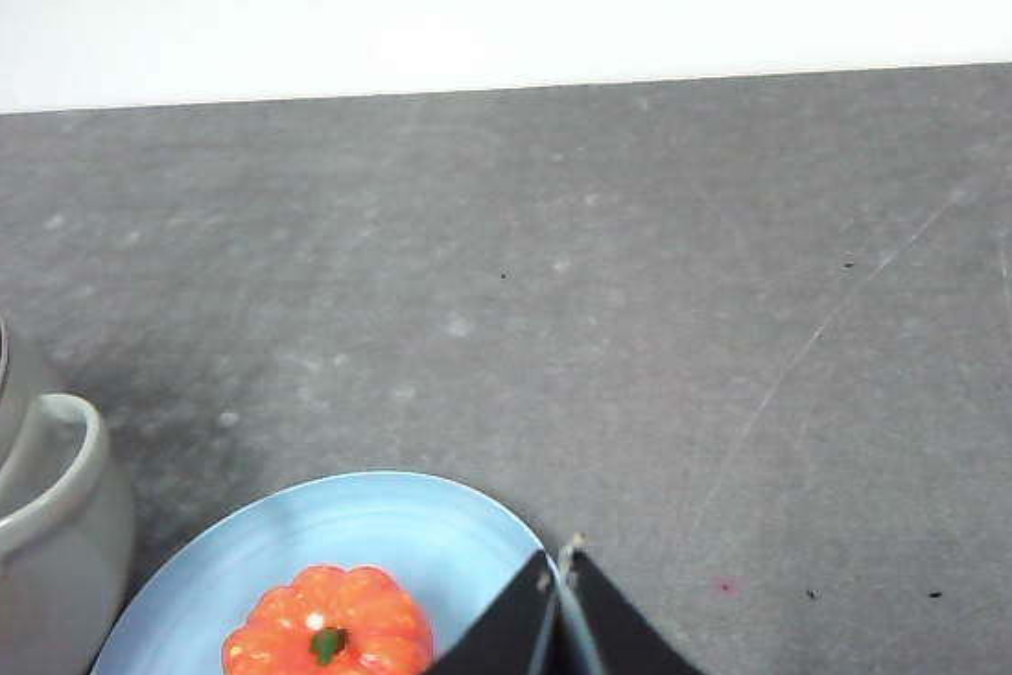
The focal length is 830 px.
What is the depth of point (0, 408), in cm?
29.8
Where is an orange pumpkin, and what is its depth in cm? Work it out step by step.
Position in the image: (332, 642)
Edge pixels: (223, 648), (432, 648)
Size in the image = 432 − 223 = 209 px
Real size ≈ 7.5 cm
Distance = focal length × real size / size in the image = 830 × 7.5 / 209 = 29.8 cm
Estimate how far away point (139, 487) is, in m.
0.441
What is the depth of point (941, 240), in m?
0.538
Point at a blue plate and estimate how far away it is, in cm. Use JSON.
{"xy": [443, 537], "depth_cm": 39.6}
